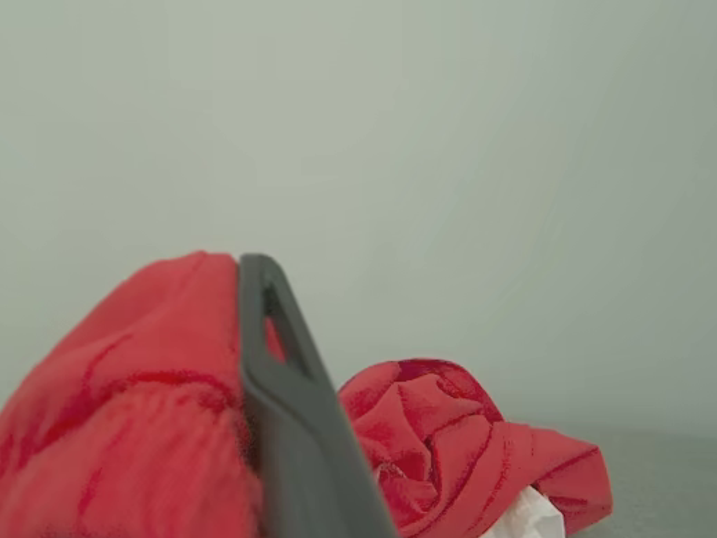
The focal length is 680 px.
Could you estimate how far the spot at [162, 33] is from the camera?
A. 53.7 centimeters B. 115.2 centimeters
A
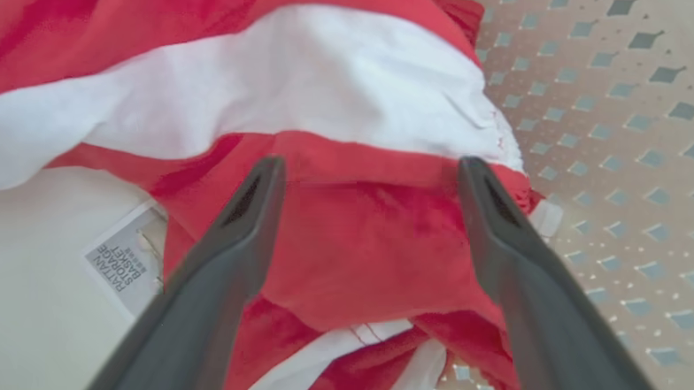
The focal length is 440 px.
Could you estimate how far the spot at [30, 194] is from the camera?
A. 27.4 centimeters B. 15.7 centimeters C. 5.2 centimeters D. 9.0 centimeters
B
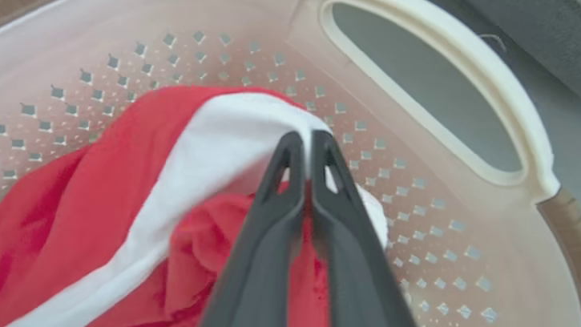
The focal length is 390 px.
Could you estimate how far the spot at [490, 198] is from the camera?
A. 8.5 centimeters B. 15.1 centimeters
B
